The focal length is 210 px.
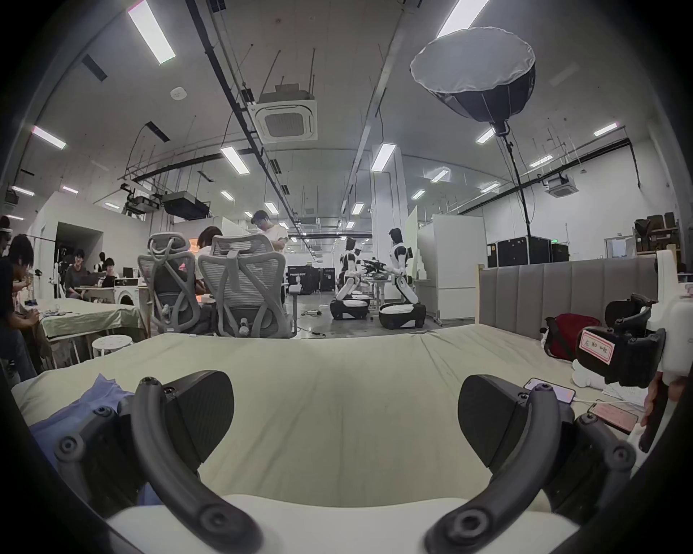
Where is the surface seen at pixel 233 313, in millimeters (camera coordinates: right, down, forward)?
(-647, 202, 1045)

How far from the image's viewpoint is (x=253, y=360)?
0.700 metres

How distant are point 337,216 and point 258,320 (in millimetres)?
7684

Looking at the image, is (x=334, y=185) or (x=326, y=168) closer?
(x=326, y=168)

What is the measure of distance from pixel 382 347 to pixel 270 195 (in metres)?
7.603

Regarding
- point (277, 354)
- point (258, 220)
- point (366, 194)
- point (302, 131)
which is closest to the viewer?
point (277, 354)

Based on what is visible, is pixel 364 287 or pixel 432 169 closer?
pixel 364 287

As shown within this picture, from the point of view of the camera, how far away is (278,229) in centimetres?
255.3

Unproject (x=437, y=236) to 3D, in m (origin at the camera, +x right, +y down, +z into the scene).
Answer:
(1.407, -0.641, 2.972)

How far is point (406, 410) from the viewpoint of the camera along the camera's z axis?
40.2cm

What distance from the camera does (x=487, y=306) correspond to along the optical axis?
101.7 cm

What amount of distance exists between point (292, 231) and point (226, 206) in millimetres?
2930

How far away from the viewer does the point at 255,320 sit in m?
1.063

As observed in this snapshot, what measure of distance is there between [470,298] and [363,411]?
3213mm

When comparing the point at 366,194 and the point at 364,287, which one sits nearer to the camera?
the point at 364,287

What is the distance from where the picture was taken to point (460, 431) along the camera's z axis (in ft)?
0.963

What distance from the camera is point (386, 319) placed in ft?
9.591

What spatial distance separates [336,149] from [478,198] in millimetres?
5703

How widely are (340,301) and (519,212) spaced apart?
6220 millimetres

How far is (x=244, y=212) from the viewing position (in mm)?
7073

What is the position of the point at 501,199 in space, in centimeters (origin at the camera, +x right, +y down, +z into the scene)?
(545.1, -275.0, 558.4)

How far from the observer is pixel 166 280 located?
42.72 inches

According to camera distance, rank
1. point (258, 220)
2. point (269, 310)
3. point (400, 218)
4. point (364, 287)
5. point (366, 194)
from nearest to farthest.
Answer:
point (269, 310)
point (258, 220)
point (364, 287)
point (400, 218)
point (366, 194)
